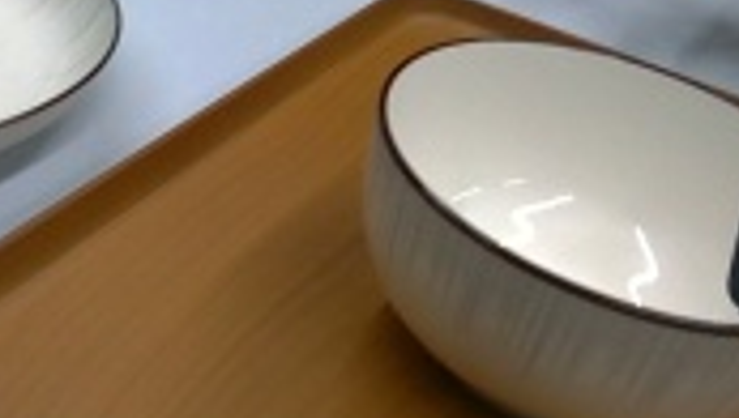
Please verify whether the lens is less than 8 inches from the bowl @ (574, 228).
no
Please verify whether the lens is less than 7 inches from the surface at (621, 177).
no
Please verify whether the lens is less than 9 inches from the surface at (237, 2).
no
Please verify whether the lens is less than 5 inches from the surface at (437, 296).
no
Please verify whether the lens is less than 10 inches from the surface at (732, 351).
yes
